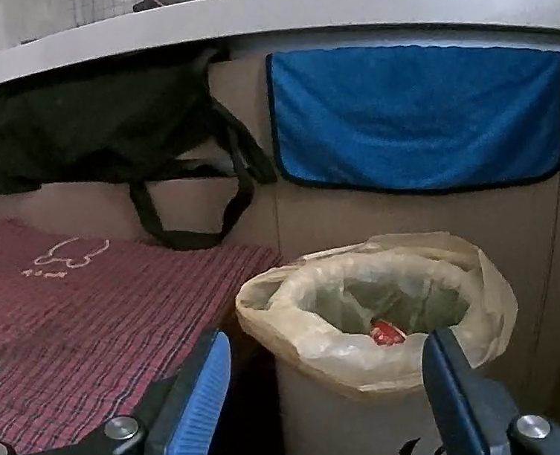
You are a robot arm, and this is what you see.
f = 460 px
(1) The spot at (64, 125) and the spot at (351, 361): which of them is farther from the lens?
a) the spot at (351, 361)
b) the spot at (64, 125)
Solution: b
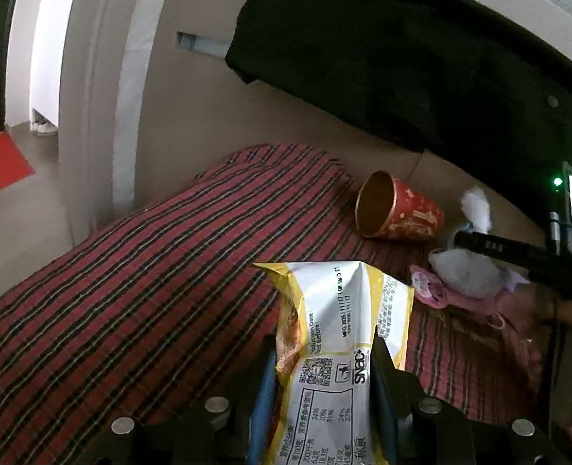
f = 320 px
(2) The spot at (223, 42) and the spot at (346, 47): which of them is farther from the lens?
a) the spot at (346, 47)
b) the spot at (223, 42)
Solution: b
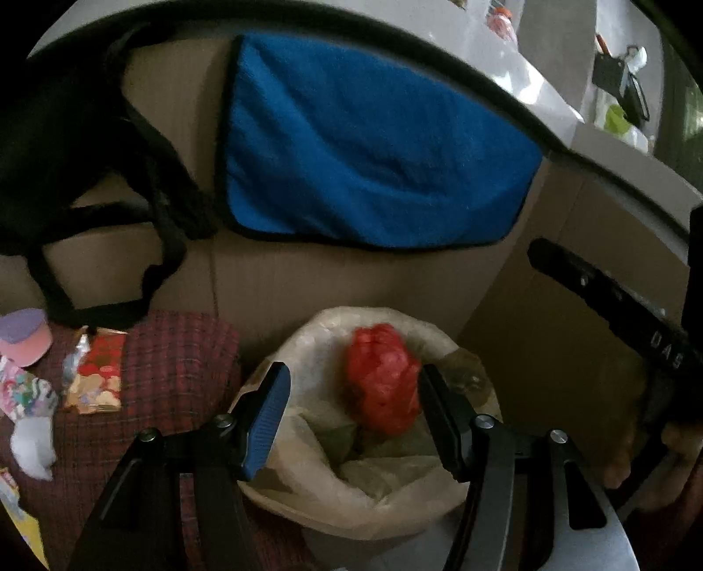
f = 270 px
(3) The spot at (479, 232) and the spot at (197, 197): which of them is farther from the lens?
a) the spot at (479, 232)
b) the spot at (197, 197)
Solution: a
